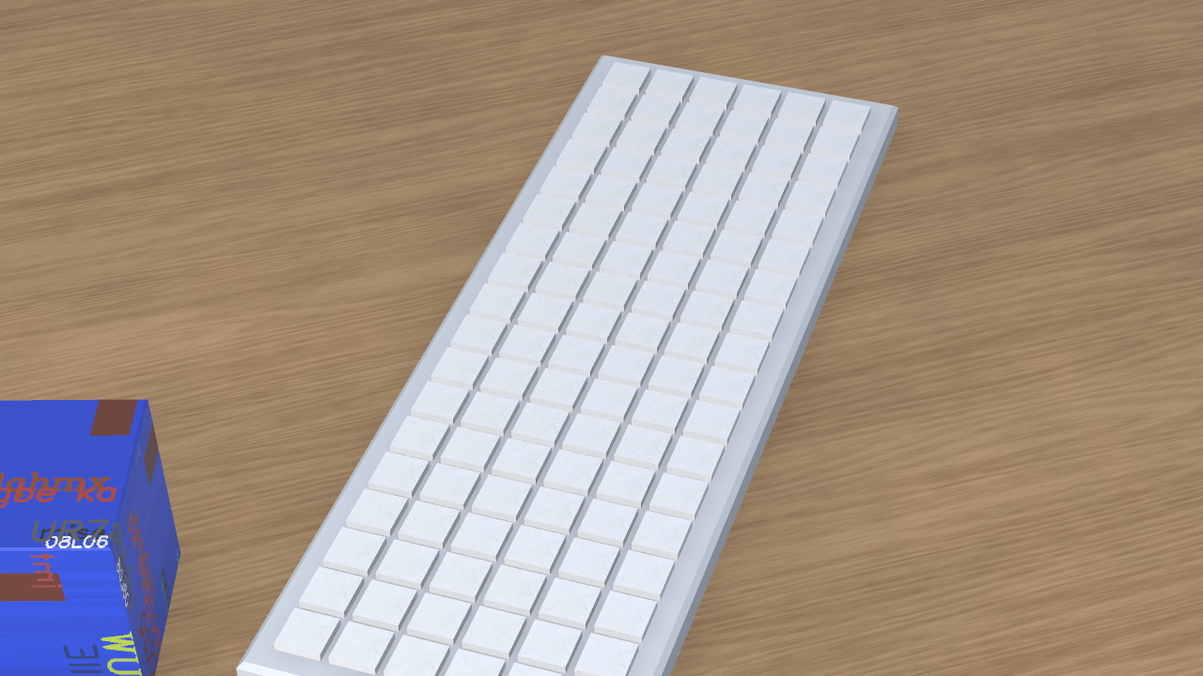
How far away from the viewer does pixel (757, 54) sit? Tell me briefly.
Answer:
About 100.2 cm from the camera.
Could you check if pixel (626, 18) is closer to the camera than 240 cm? Return a boolean.
Answer:
true
Pixel (407, 622) or pixel (570, 163), farther from camera? Tell me briefly.
Answer:
Pixel (570, 163) is further away.
distance camera the keyboard @ (591, 391)
Tell me briefly.
Answer:
81.7 cm, roughly.
